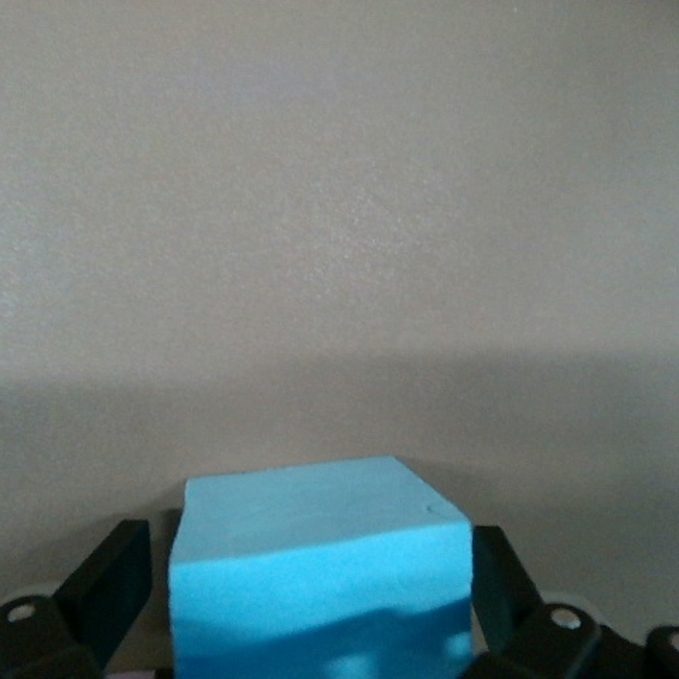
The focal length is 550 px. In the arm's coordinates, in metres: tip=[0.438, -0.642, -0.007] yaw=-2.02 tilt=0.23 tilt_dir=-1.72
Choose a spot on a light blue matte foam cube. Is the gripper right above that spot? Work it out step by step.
Light blue matte foam cube: pixel (316, 572)
Going straight down, the gripper lands at: (312, 552)
Gap right in the image ≈ -0.007 m
Gap up in the image ≈ 0.017 m (measured in the arm's xy plane; from this camera angle, the point appears below the landing spot)
Image right, in the arm's axes = (cos(yaw), sin(yaw)) = (cos(-2.02), sin(-2.02)) = (-0.434, -0.901)
Image up, in the arm's axes = (-sin(yaw), cos(yaw)) = (0.901, -0.434)
Move = gap right · image right + gap up · image up = -0.007 · (-0.434, -0.901) + 0.017 · (0.901, -0.434) = (0.018, -0.001) m
Target = tip + move = (0.438, -0.642) + (0.018, -0.001) = (0.456, -0.643) m
Length of the move = √(0.018² + (-0.001)²) = 0.018 m
Lined up (within 0.02 m)? 0.018 < 0.02, so yes
